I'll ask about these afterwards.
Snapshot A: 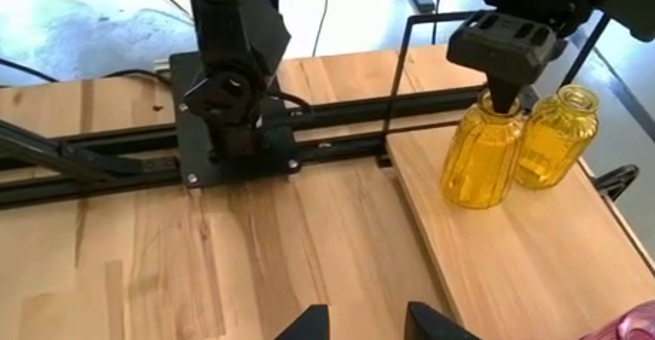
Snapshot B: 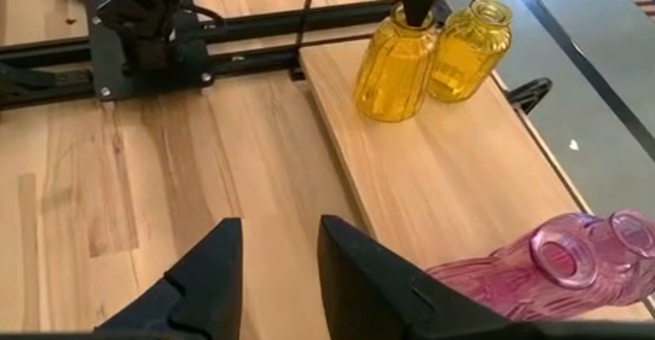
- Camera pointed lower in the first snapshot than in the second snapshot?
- No
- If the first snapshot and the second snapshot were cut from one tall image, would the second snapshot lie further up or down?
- Down
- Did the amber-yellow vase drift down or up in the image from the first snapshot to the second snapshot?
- Up
